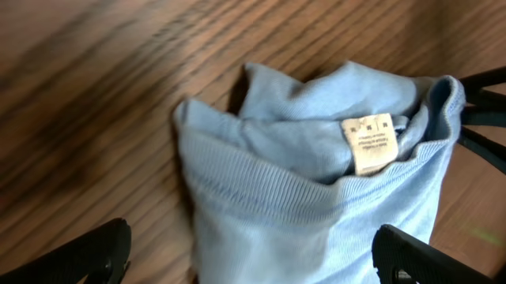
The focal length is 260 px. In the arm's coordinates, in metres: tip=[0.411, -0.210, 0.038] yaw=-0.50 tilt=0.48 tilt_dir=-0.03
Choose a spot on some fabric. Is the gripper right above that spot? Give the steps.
Fabric: at (290, 214)
Going straight down, the gripper lands at: (232, 208)
Error right in the picture ≈ 0.025 m
Error up in the picture ≈ -0.004 m
Picture right, in the arm's axes = (cos(yaw), sin(yaw)) = (cos(-0.50), sin(-0.50)) = (0.878, -0.479)
Picture up, in the arm's axes = (-sin(yaw), cos(yaw)) = (0.479, 0.878)
Move = error right × picture right + error up × picture up = 0.025 × (0.878, -0.479) + (-0.004) × (0.479, 0.878) = (0.020, -0.015) m
Goal = tip + move = (0.411, -0.210) + (0.020, -0.015) = (0.431, -0.225) m
Length of the move = √(0.020² + (-0.015)²) = 0.025 m
Lined up (within 0.02 m)? 0.025 ≥ 0.02, so no
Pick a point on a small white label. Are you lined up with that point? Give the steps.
Small white label: at (369, 132)
Going straight down, the gripper lands at: (232, 208)
Error right in the picture ≈ 0.069 m
Error up in the picture ≈ 0.031 m
Picture right, in the arm's axes = (cos(yaw), sin(yaw)) = (cos(-0.50), sin(-0.50)) = (0.878, -0.479)
Picture up, in the arm's axes = (-sin(yaw), cos(yaw)) = (0.479, 0.878)
Move = error right × picture right + error up × picture up = 0.069 × (0.878, -0.479) + 0.031 × (0.479, 0.878) = (0.075, -0.006) m
Goal = tip + move = (0.411, -0.210) + (0.075, -0.006) = (0.486, -0.216) m
Length of the move = √(0.075² + (-0.006)²) = 0.075 m
Lined up (within 0.02 m)? 0.075 ≥ 0.02, so no
